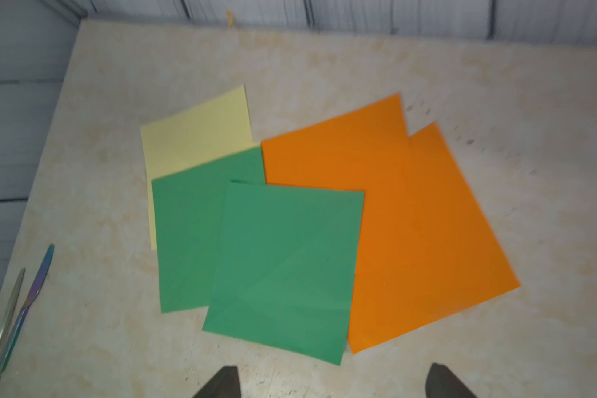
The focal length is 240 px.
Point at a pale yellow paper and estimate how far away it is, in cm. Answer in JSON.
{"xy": [207, 132], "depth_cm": 37.5}
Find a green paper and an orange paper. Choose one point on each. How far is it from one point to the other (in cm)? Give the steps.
Green paper: at (290, 231), depth ~ 32.4 cm
Orange paper: at (433, 266), depth ~ 27.6 cm
Gap across the image ~ 17.4 cm
Depth gap = 32.4 - 27.6 = 4.8 cm
Total distance = sqrt(gap across the image**2 + depth gap**2) = sqrt(17.4**2 + 4.8**2) = 18.0 cm
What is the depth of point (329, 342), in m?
0.295
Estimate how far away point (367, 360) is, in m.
0.283
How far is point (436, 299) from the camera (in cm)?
27.2
